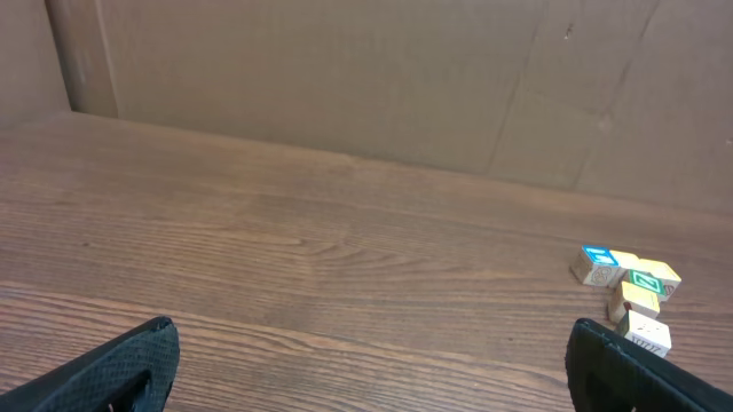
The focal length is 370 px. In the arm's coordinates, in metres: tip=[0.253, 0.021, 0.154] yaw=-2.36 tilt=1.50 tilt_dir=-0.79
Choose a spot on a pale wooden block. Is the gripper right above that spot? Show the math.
Pale wooden block: pixel (627, 259)
Where the gripper would land: below the image
Error right in the image ≈ 0.302 m
Error up in the image ≈ 0.253 m
Image right, in the arm's axes = (cos(yaw), sin(yaw)) = (cos(-2.36), sin(-2.36)) = (-0.710, -0.704)
Image up, in the arm's axes = (-sin(yaw), cos(yaw)) = (0.704, -0.710)
Move = error right × image right + error up × image up = 0.302 × (-0.710, -0.704) + 0.253 × (0.704, -0.710) = (-0.036, -0.392) m
Target = tip + move = (0.253, 0.021) + (-0.036, -0.392) = (0.217, -0.371) m
Length of the move = √((-0.036)² + (-0.392)²) = 0.394 m
Lined up (within 0.02 m)? 0.394 ≥ 0.02, so no
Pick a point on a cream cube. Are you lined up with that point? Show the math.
Cream cube: pixel (645, 331)
Where the gripper would land: below the image
Error right in the image ≈ 0.255 m
Error up in the image ≈ 0.150 m
Image right, in the arm's axes = (cos(yaw), sin(yaw)) = (cos(-2.36), sin(-2.36)) = (-0.710, -0.704)
Image up, in the arm's axes = (-sin(yaw), cos(yaw)) = (0.704, -0.710)
Move = error right × image right + error up × image up = 0.255 × (-0.710, -0.704) + 0.150 × (0.704, -0.710) = (-0.075, -0.286) m
Target = tip + move = (0.253, 0.021) + (-0.075, -0.286) = (0.178, -0.265) m
Length of the move = √((-0.075)² + (-0.286)²) = 0.296 m
Lined up (within 0.02 m)? 0.296 ≥ 0.02, so no
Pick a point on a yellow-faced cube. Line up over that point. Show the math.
Yellow-faced cube: pixel (632, 298)
Where the gripper would land: below the image
Error right in the image ≈ 0.268 m
Error up in the image ≈ 0.189 m
Image right, in the arm's axes = (cos(yaw), sin(yaw)) = (cos(-2.36), sin(-2.36)) = (-0.710, -0.704)
Image up, in the arm's axes = (-sin(yaw), cos(yaw)) = (0.704, -0.710)
Move = error right × image right + error up × image up = 0.268 × (-0.710, -0.704) + 0.189 × (0.704, -0.710) = (-0.057, -0.323) m
Target = tip + move = (0.253, 0.021) + (-0.057, -0.323) = (0.196, -0.302) m
Length of the move = √((-0.057)² + (-0.323)²) = 0.328 m
Lined up already (within 0.02 m)? 0.328 ≥ 0.02, so no
